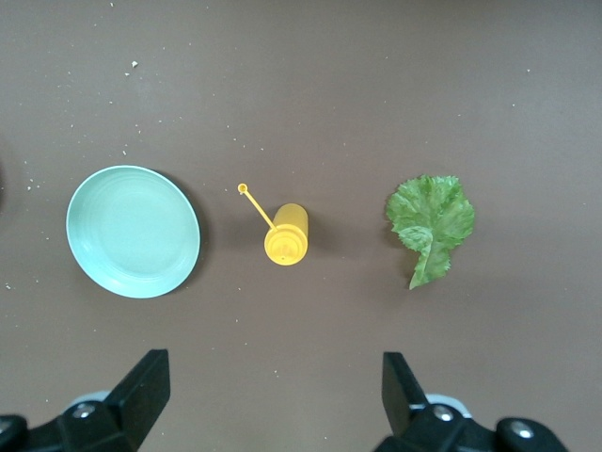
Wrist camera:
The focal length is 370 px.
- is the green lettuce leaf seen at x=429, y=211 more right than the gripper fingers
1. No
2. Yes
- 2. Yes
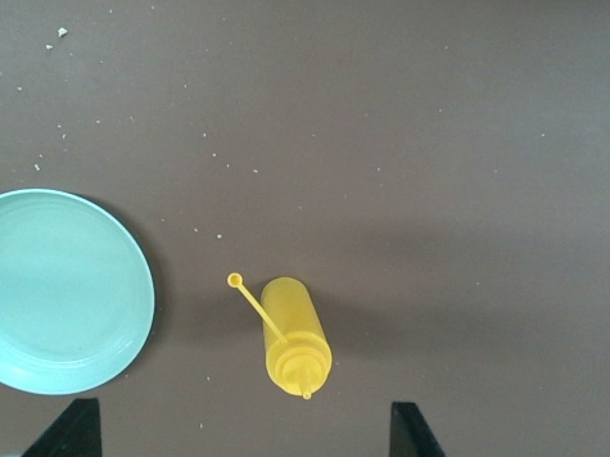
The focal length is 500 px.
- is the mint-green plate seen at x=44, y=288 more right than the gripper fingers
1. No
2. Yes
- 1. No
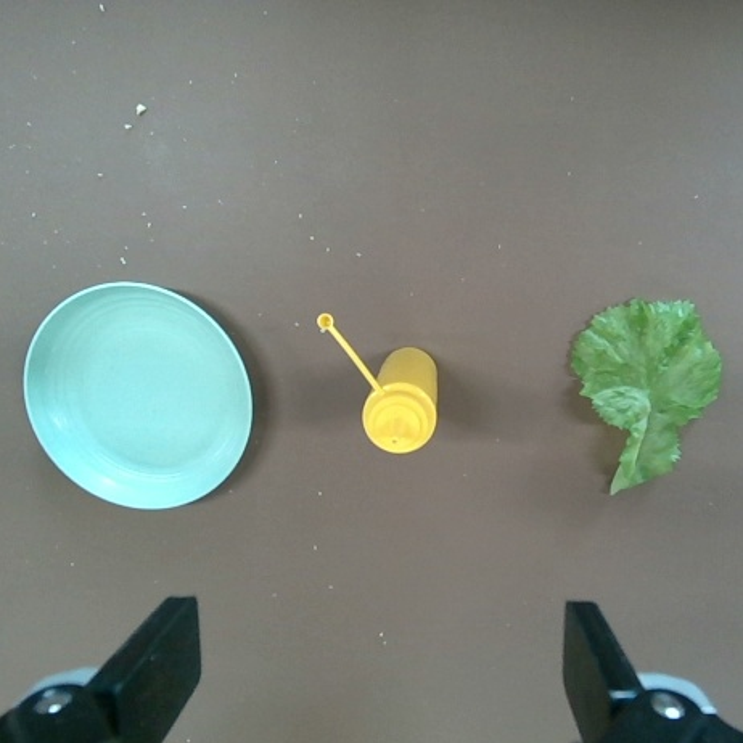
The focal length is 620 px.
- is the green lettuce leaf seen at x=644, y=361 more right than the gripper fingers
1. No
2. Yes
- 2. Yes
